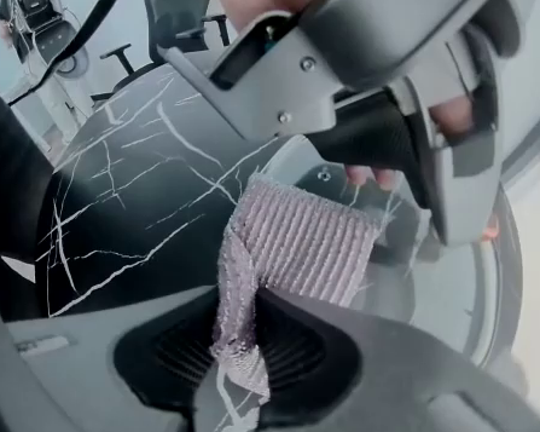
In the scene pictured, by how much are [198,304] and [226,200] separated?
94mm

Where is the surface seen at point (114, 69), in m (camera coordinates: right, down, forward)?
(-1.484, -1.410, 1.026)

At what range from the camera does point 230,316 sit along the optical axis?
93 mm

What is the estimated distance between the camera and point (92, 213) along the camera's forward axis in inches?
5.18

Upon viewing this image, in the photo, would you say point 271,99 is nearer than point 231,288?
Yes

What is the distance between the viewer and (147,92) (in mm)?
232

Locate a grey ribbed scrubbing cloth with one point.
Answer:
(308, 241)

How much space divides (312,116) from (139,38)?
1702mm

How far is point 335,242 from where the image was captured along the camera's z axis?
0.411 ft

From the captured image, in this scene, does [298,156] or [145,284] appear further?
[298,156]

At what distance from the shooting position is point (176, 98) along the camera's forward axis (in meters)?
0.224

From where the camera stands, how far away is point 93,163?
15.6 cm

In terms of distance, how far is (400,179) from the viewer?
0.620ft

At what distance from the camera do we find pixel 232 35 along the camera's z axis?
2.800 ft

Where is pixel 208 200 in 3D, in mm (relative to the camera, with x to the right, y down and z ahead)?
(-54, -13, 154)

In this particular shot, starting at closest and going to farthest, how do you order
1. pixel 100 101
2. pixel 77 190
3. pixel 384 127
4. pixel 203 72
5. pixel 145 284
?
pixel 203 72 → pixel 384 127 → pixel 145 284 → pixel 77 190 → pixel 100 101

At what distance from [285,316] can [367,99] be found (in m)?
0.111

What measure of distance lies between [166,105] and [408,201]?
343mm
